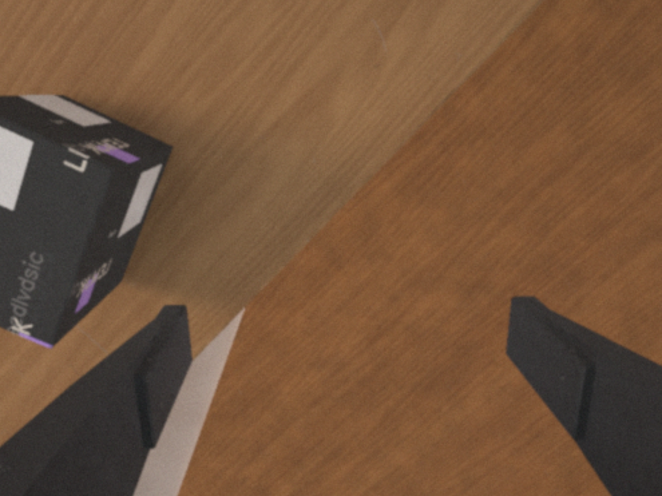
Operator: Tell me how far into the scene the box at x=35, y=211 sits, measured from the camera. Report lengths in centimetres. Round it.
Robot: about 16 centimetres
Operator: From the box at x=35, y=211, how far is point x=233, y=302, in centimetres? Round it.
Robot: about 11 centimetres
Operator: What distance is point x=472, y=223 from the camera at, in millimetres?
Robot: about 1025 millimetres
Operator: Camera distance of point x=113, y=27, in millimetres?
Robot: about 209 millimetres
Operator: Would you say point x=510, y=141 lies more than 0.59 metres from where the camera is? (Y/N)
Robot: Y
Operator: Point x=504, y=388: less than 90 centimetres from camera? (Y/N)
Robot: N
